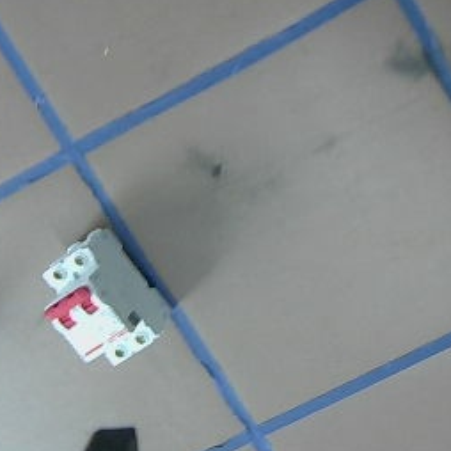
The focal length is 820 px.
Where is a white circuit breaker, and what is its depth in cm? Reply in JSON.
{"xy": [107, 309], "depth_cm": 51.3}
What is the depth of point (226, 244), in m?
0.560
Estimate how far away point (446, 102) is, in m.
0.530
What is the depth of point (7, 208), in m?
0.564
